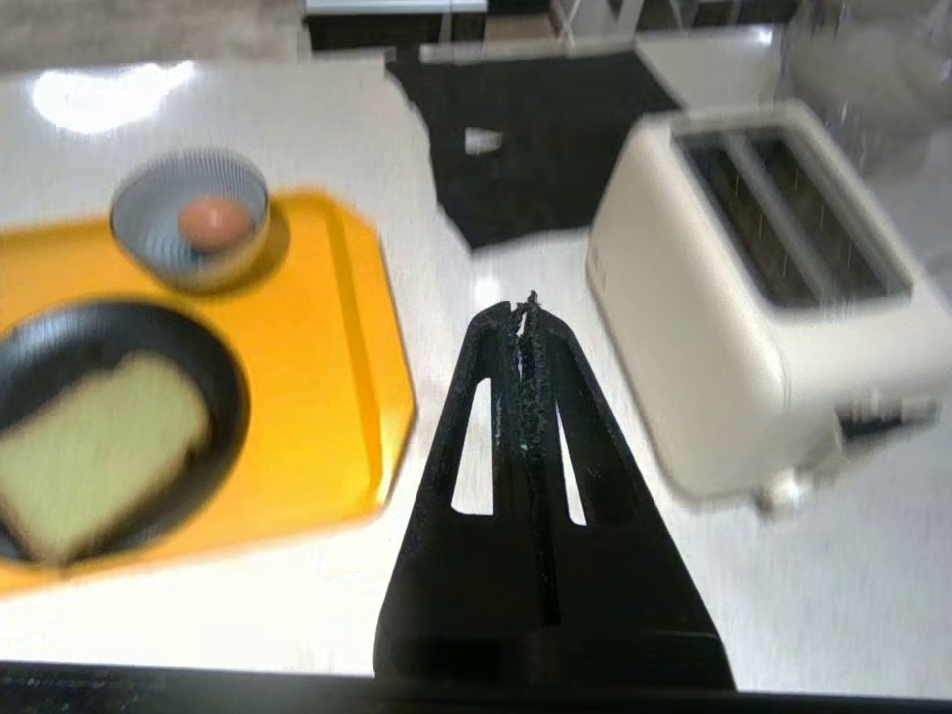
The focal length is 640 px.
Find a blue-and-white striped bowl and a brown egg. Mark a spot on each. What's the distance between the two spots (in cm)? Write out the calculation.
Blue-and-white striped bowl: pixel (189, 175), depth ≈ 50.1 cm
Brown egg: pixel (216, 224), depth ≈ 49.1 cm
Offset in the image plane ≈ 4.8 cm
Depth offset = 50.1 − 49.1 = 1.0 cm
Straight-line distance = √(offset in the image plane² + depth offset²) = √(4.8² + 1.0²) = 4.9 cm
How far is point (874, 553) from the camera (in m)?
0.44
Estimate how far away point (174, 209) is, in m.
0.50
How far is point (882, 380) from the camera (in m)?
0.32
